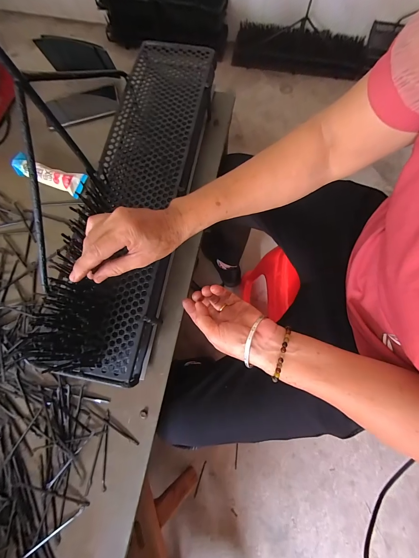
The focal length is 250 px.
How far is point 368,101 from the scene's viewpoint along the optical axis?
0.238 meters

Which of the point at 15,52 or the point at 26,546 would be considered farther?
the point at 15,52

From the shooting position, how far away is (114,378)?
0.333m

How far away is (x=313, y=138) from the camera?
292mm

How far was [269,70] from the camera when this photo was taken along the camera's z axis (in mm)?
1324

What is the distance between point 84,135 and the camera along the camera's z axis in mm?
548

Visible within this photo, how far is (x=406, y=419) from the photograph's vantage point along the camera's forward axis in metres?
0.256

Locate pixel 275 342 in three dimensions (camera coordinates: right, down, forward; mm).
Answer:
(76, 73, 287)

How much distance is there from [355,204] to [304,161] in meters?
0.239

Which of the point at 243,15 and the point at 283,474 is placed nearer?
the point at 283,474

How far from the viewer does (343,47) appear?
124.0 centimetres

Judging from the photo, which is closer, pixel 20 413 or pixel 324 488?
pixel 20 413

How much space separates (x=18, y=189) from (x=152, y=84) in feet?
1.096

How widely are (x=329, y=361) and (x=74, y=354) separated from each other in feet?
1.063

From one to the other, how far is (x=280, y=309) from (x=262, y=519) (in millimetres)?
769

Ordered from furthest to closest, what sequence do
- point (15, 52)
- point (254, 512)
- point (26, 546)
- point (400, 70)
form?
point (15, 52)
point (254, 512)
point (26, 546)
point (400, 70)

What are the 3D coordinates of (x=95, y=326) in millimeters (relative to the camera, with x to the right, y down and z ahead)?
(-160, 66, 350)

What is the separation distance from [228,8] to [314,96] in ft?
1.895

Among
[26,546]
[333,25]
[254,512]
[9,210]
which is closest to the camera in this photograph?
[26,546]

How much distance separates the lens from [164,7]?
1.174m

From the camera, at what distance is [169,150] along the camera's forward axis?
420 millimetres

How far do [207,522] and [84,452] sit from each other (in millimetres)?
690

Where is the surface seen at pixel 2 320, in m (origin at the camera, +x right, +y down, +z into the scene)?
(-0.360, 0.072, 0.434)
